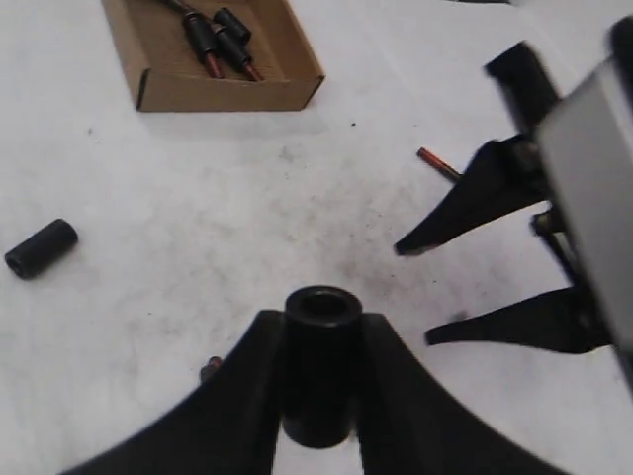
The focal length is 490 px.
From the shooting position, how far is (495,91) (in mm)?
622

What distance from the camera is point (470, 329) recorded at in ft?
0.690

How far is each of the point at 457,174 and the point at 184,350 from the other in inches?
12.28

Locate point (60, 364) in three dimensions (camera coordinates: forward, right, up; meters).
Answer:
(0.250, -0.130, -0.075)

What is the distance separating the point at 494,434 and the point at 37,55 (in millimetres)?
384

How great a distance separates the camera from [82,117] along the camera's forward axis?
1.104 ft

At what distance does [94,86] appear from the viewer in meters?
0.355

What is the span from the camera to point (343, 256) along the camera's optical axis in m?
0.368

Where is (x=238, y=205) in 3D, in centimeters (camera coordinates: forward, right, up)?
(35.2, -5.7, 0.8)

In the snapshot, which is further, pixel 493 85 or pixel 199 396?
pixel 493 85

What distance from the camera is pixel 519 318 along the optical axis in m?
0.193

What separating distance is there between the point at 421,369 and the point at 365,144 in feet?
1.232

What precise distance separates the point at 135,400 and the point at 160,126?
0.638 feet

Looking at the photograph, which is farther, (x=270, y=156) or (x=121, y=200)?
(x=270, y=156)

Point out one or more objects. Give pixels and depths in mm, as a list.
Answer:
- black sleeve (318, 391): 108 mm

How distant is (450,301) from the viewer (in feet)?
1.280

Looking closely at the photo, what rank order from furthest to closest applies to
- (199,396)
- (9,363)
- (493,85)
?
(493,85)
(9,363)
(199,396)

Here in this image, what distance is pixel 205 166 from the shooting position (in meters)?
0.359
